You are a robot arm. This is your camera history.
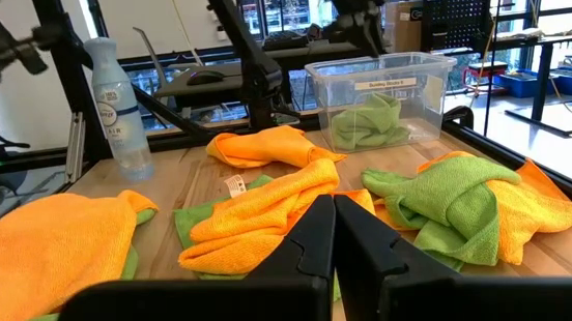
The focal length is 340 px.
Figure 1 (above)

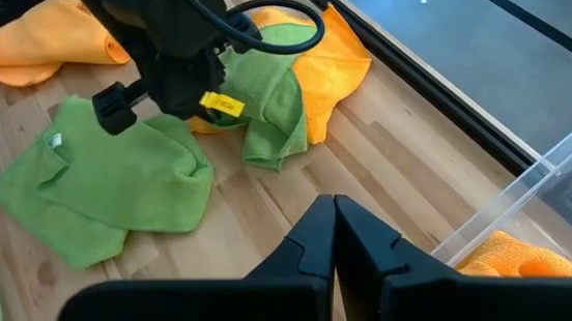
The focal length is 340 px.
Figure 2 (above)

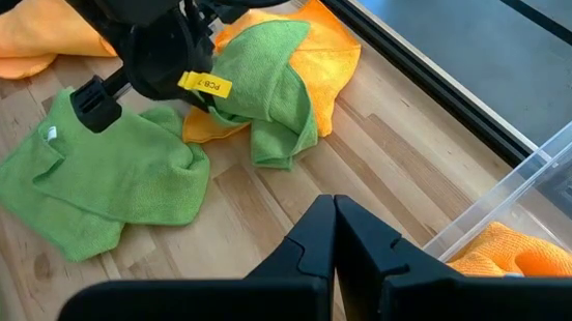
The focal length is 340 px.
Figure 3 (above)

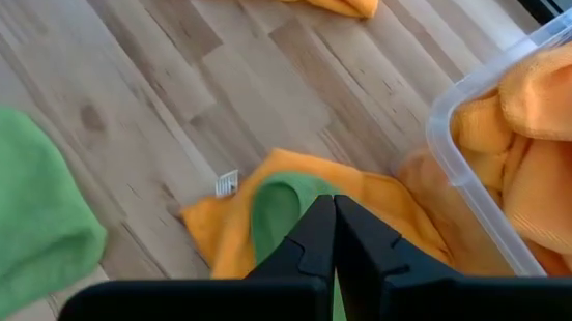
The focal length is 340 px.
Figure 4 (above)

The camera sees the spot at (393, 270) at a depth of 61 mm.
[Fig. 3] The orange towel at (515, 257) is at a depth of 229 mm.
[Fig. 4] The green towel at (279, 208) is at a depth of 288 mm.
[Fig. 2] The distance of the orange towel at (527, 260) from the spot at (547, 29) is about 1835 mm.
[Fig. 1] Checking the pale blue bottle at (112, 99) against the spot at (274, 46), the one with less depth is the pale blue bottle at (112, 99).
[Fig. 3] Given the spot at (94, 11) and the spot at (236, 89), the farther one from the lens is the spot at (236, 89).
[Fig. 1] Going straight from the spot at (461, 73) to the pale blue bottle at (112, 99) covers 3724 mm.
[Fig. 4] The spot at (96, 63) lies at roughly 354 mm from the camera.
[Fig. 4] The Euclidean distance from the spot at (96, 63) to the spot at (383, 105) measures 304 mm.
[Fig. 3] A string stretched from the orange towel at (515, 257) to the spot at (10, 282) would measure 478 mm.
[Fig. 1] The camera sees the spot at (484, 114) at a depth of 3197 mm.
